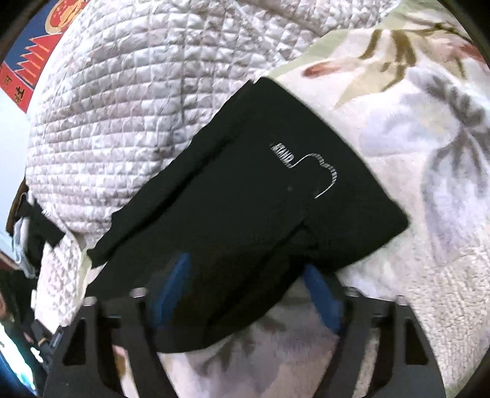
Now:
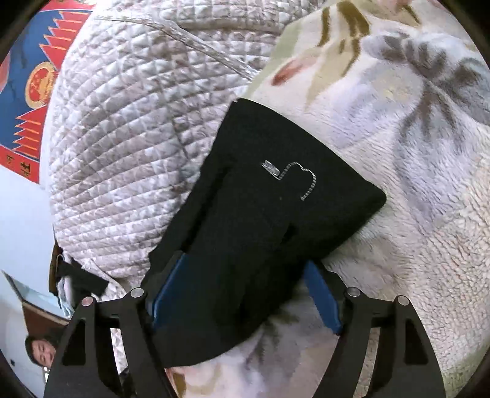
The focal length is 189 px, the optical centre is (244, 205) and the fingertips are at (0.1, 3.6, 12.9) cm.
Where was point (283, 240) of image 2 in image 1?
[288, 236]
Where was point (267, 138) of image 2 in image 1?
[285, 122]
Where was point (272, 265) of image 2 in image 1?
[272, 261]
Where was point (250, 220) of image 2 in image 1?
[251, 200]
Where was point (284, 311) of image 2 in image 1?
[268, 316]
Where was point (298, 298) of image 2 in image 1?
[289, 304]
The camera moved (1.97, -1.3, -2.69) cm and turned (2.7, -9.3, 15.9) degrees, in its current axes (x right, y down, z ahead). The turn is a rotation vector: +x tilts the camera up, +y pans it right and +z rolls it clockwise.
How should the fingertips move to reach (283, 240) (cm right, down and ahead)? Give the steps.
Match in image 1: (288, 236)
Lens distortion: small
Corrected for the turn = (288, 236) rotated by (-2.7, 9.3, -15.9) degrees = (331, 229)
Disparity in x = 331 - 283 = 48 px
Pixels from centre = 331 - 244 = 87 px
Depth = (focal length · move right - pixels from centre · move ahead) / disparity = (189 · 1.97 - 87 · (-2.69)) / 48 = (372.33 - (-234.03)) / 48 = 606.36 / 48 = 12.6 cm
Right of the camera = (x - centre x) · depth / focal length = (283 - 244) · 12.6 / 189 = 2.6 cm
Down from the camera = (y - centre y) · depth / focal length = (240 - 205) · 12.6 / 189 = 2.3 cm
From the fingertips = (right, down, depth) - fingertips = (2.6, 2.3, 12.6) - (0.1, 3.6, 12.9) = (2.5, -1.3, -0.3) cm
Between the fingers? maybe
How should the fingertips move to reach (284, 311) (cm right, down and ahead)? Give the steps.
Match in image 1: (268, 316)
Lens distortion: significant, but it mostly cancels in the depth
Corrected for the turn = (268, 316) rotated by (-2.7, 9.3, -15.9) degrees = (335, 318)
Disparity in x = 335 - 284 = 51 px
Pixels from centre = 335 - 244 = 91 px
Depth = (focal length · move right - pixels from centre · move ahead) / disparity = (189 · 1.97 - 91 · (-2.69)) / 51 = (372.33 - (-244.79)) / 51 = 617.12 / 51 = 12.1 cm
Right of the camera ≈ 3.0 cm
Down from the camera ≈ 7.8 cm
From the fingertips = (right, down, depth) - fingertips = (3.0, 7.8, 12.1) - (0.1, 3.6, 12.9) = (2.9, 4.2, -0.8) cm
Between the fingers? no
